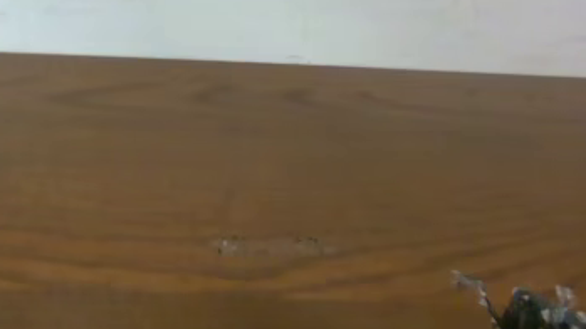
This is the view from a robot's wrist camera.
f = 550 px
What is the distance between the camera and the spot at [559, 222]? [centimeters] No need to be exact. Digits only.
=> 43
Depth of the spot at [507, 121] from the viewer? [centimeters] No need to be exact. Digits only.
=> 56
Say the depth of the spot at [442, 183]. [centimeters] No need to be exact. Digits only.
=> 45
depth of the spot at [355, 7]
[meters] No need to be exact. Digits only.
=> 0.60
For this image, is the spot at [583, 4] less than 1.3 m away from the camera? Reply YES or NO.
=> YES
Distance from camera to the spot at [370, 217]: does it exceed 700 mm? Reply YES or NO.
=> NO
